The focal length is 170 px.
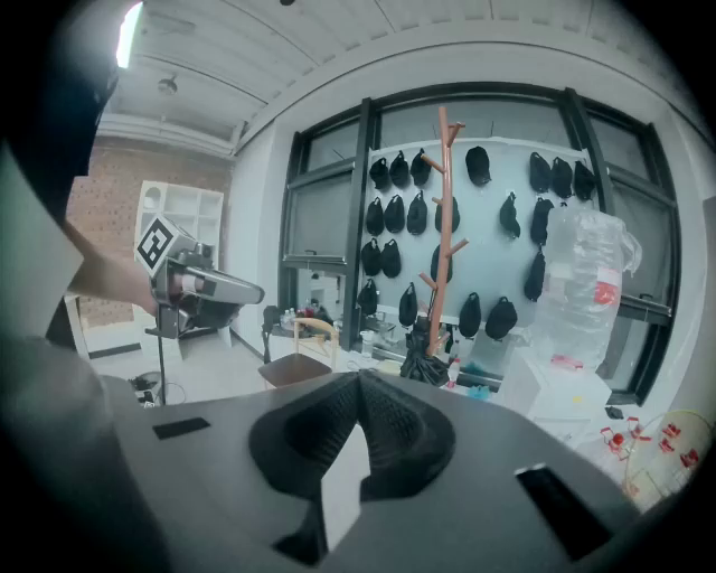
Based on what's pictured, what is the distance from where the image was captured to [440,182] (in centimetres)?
95.3

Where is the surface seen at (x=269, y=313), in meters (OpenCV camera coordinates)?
(-0.853, 0.245, 1.483)

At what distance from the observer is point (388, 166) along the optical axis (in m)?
1.100

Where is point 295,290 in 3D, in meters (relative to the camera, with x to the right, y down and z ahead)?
(-0.730, 0.028, 1.881)

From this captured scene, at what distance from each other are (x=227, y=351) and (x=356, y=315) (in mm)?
1652

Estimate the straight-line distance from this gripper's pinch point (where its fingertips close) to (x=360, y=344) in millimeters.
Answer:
1267

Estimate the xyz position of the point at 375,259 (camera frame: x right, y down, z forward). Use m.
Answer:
(0.112, -0.202, 1.165)

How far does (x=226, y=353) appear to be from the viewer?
1.607 metres

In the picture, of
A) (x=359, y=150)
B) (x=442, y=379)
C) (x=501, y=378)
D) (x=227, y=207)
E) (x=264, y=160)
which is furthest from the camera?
(x=227, y=207)

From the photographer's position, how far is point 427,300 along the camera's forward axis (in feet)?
3.519

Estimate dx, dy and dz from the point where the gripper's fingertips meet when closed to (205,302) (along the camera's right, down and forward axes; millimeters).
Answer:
(-209, -32, 83)

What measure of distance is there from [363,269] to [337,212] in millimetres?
536

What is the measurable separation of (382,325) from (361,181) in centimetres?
115.4

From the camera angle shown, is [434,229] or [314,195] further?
[314,195]

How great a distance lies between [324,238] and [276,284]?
77.0 cm

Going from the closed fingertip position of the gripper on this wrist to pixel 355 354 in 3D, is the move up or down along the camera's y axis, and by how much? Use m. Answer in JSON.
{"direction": "down", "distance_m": 0.464}

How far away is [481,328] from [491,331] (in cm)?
7.1

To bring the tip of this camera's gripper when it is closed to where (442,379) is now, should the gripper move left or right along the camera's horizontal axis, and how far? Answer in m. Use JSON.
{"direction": "right", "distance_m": 0.274}

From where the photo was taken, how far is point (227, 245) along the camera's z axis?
1.909 m

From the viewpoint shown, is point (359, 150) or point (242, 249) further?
point (242, 249)

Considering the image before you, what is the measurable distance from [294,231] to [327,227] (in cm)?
45.4

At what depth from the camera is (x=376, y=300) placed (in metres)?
1.253

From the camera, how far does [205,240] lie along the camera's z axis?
5.327 feet

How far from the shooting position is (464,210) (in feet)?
2.946

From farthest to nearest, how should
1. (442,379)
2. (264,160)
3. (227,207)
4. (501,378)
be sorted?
(227,207) → (264,160) → (501,378) → (442,379)

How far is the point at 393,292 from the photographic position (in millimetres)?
1198
